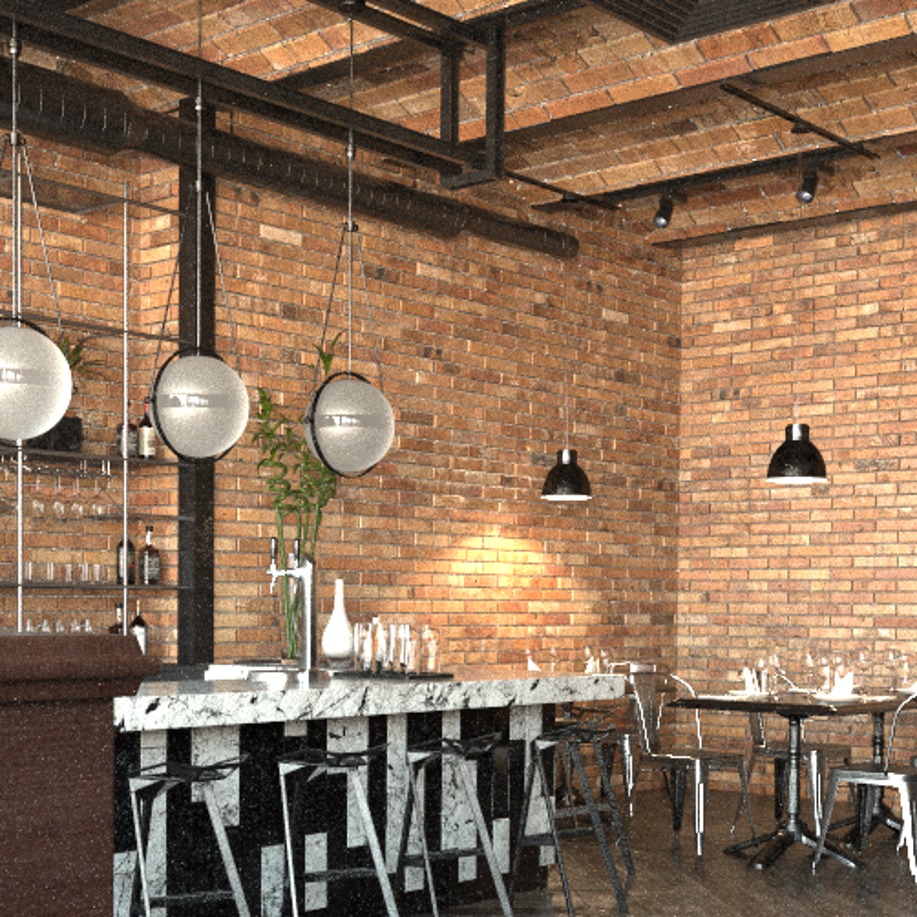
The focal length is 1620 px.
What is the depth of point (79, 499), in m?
7.134
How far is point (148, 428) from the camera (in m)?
7.565
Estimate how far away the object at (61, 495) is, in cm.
710.6
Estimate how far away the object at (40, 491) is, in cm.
702.4
